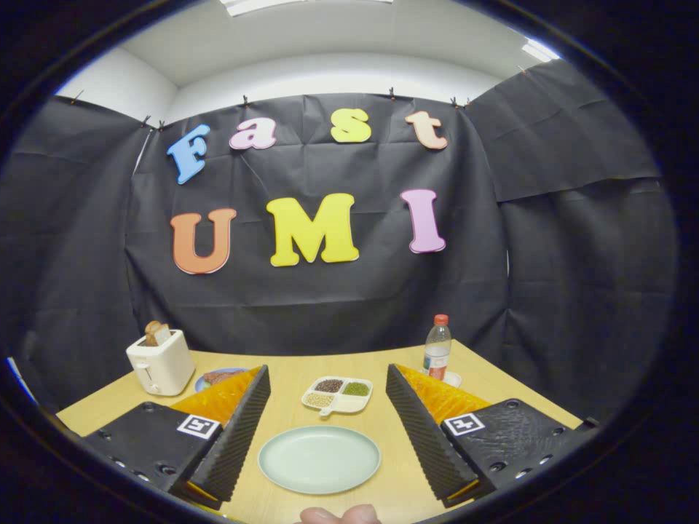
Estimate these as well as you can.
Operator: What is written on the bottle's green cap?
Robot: The cap is red, not green.
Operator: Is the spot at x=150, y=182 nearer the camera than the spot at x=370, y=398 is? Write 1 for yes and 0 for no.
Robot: 0
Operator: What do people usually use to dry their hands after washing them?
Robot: A towel
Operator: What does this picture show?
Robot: A fisheye view of a wooden table with tableware, food and a bottle on it, two black gripper jaws in front, and colourful letters on a black cloth backdrop.
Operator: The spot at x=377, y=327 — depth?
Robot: 0.947 m
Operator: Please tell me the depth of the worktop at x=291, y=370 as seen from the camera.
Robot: 0.647 m
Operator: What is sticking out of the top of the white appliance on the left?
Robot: Slices of bread
